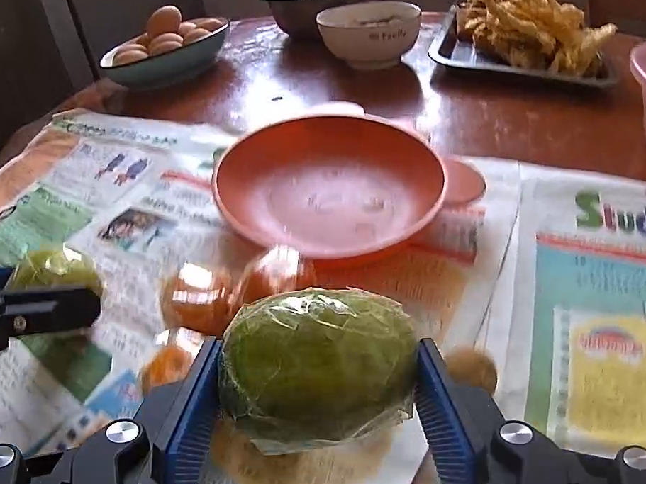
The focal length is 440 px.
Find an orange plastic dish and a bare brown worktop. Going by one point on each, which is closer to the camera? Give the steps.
Orange plastic dish: pixel (328, 187), depth ≈ 28.7 cm
Bare brown worktop: pixel (522, 120), depth ≈ 33.2 cm
Compare the depths: 28.7 < 33.2
Closer: orange plastic dish
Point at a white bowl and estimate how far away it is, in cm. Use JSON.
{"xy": [368, 33], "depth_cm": 39.2}
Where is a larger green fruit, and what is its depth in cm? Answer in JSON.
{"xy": [318, 363], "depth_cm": 9.7}
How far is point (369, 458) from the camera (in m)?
0.16
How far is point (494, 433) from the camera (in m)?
0.07
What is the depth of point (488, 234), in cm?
23.7
